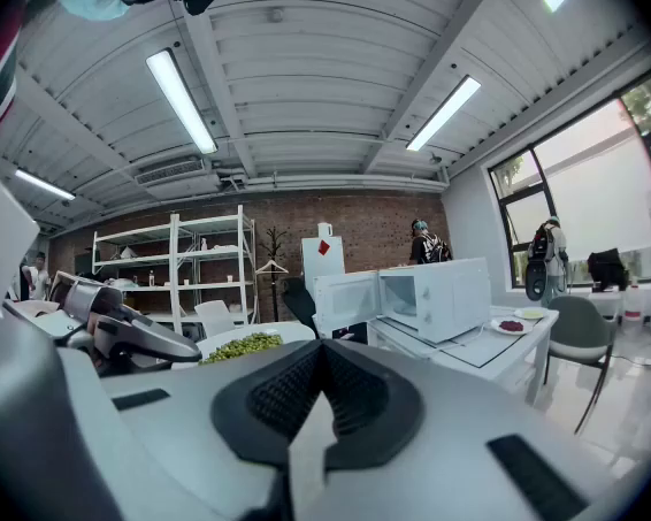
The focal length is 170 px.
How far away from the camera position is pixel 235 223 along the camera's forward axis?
82.78 inches

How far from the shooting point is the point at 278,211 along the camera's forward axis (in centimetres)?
265.5

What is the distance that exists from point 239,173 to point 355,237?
2.026 meters

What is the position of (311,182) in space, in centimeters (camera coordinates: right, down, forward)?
(-21.4, -118.7, 247.6)

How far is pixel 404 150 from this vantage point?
2.272 metres

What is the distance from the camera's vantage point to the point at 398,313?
2.320 ft

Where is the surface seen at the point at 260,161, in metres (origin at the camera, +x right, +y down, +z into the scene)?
(-0.973, -1.490, 2.289)

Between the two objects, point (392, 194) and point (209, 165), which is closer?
point (209, 165)

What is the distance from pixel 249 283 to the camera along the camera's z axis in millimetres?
2086

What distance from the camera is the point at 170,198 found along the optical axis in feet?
7.328

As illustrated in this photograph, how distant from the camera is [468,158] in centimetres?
214.7

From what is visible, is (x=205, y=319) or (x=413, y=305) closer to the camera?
(x=413, y=305)

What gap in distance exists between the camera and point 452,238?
294.4cm

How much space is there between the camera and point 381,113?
158.6 cm

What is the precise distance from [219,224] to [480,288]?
258.0 centimetres

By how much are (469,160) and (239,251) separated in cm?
372.4

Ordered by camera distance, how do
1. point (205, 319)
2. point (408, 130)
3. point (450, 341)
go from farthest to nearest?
point (408, 130), point (205, 319), point (450, 341)

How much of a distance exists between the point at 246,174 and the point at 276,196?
59.8 cm

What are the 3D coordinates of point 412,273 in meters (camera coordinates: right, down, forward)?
(0.305, 0.046, 0.575)

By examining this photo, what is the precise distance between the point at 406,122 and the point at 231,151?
90.74 inches

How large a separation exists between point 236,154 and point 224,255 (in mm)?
1445

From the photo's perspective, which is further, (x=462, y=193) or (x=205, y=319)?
(x=462, y=193)

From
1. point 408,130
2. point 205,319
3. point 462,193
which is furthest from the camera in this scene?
point 462,193
